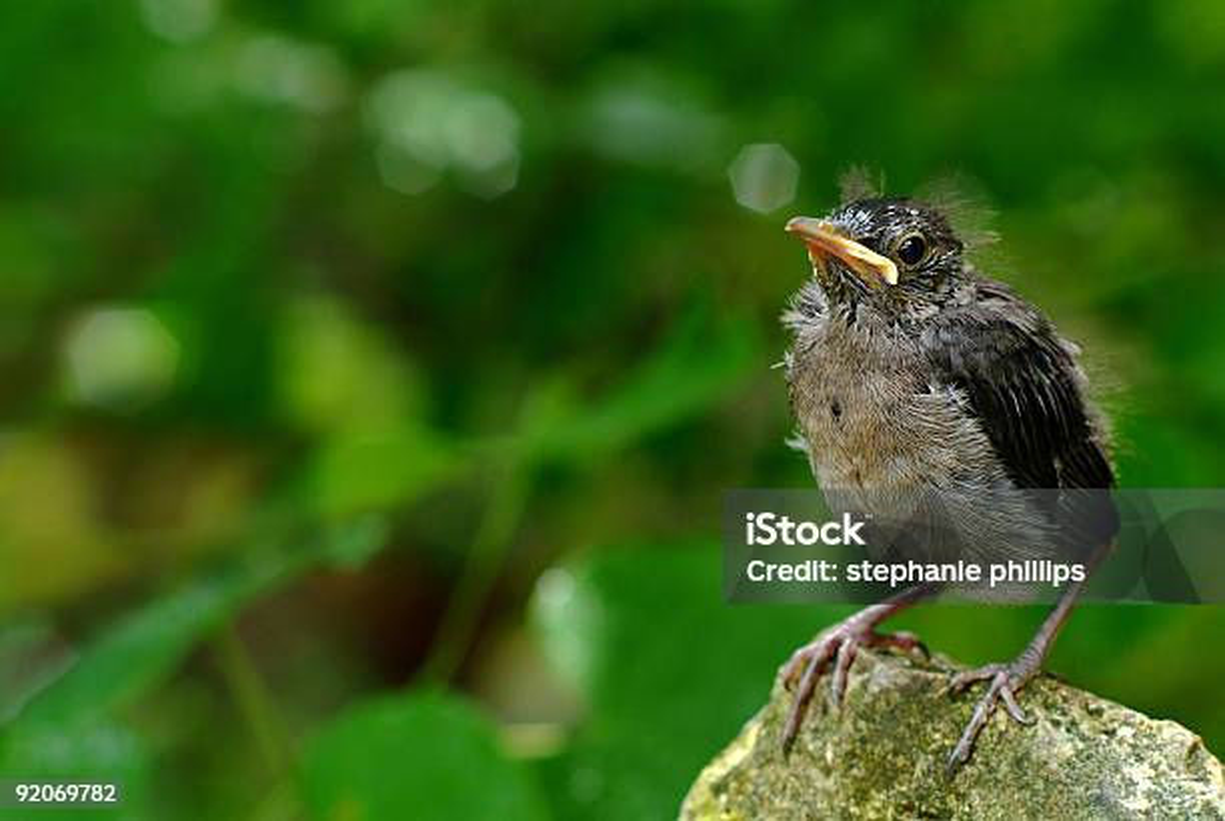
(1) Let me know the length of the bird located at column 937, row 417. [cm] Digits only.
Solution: 9.7
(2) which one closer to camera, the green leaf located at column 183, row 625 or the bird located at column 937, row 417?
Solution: bird
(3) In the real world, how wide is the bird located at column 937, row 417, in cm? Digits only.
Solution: 5.0
